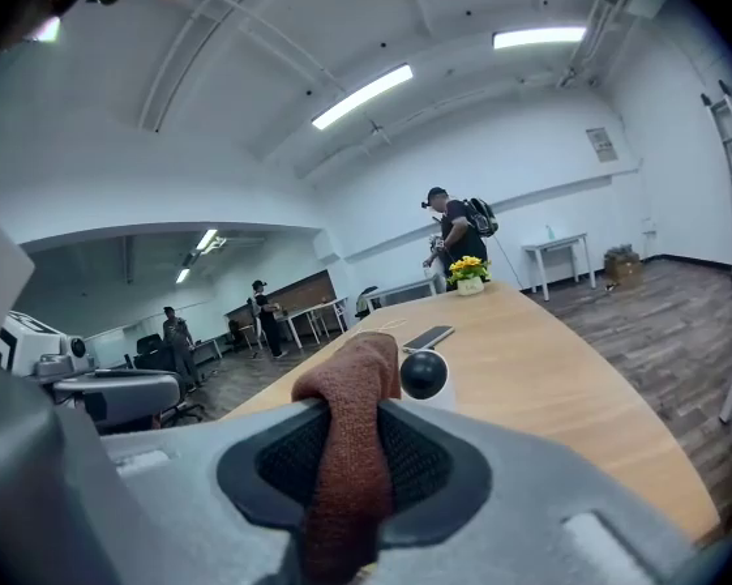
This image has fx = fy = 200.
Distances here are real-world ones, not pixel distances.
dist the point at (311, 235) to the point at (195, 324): 4.83m
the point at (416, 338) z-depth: 0.55m
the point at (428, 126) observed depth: 2.59m
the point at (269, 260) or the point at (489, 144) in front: The point at (489, 144)
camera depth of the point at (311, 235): 3.60m
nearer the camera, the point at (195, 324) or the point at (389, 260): The point at (389, 260)
